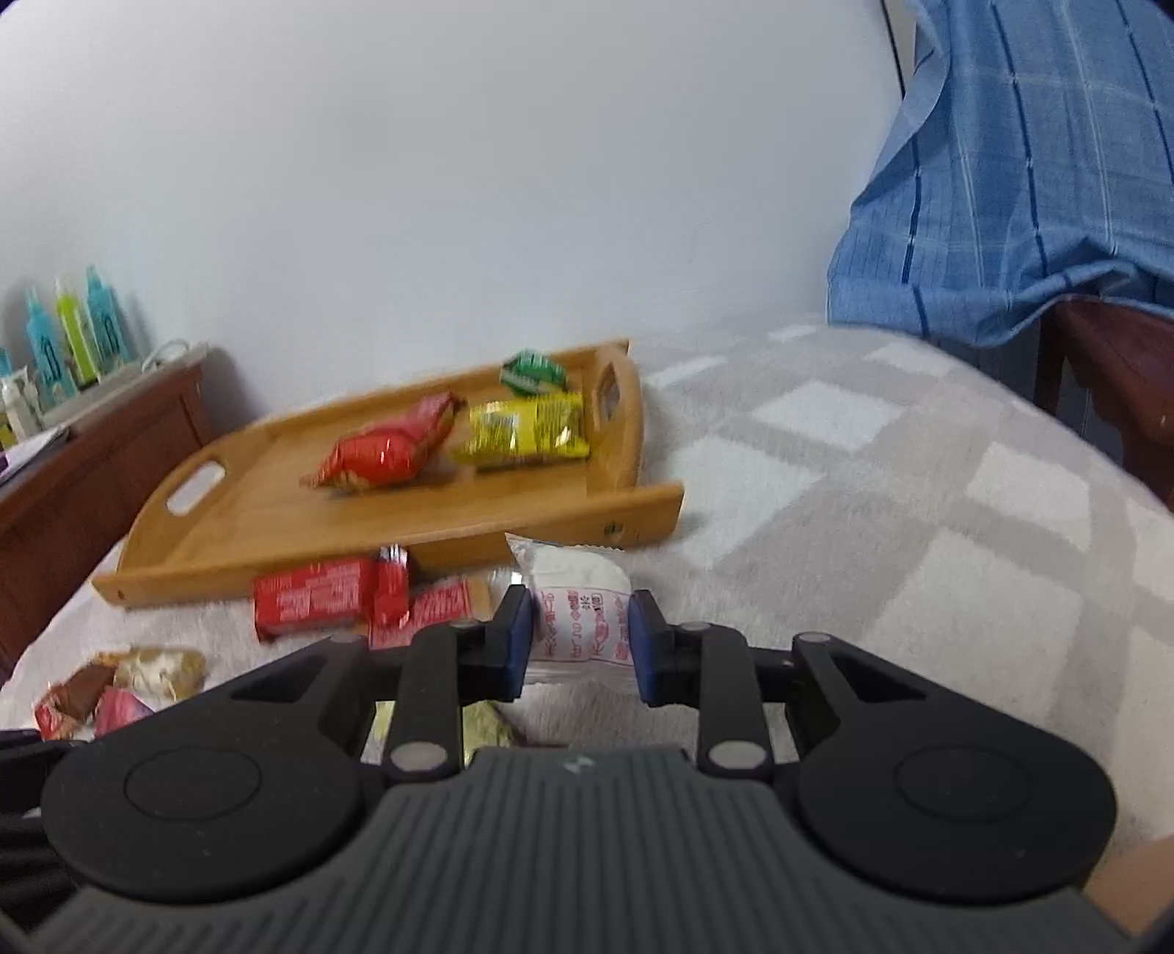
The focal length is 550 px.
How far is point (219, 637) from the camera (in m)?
0.231
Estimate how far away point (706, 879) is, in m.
0.037
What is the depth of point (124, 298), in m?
0.641
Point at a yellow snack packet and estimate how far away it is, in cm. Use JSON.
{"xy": [540, 428], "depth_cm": 30.1}
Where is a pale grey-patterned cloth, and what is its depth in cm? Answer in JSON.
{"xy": [870, 492], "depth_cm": 24.5}
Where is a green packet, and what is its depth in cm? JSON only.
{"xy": [527, 372], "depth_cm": 37.7}
